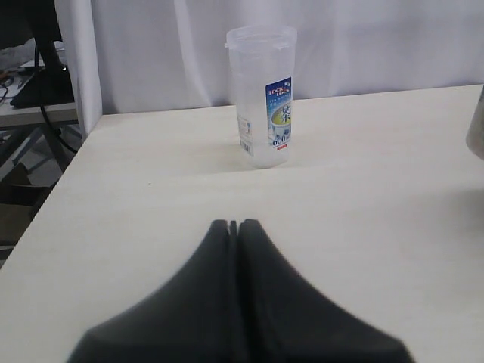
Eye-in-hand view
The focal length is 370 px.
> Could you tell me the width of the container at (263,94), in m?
0.072
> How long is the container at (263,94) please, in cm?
17.8
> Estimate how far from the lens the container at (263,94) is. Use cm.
43.6
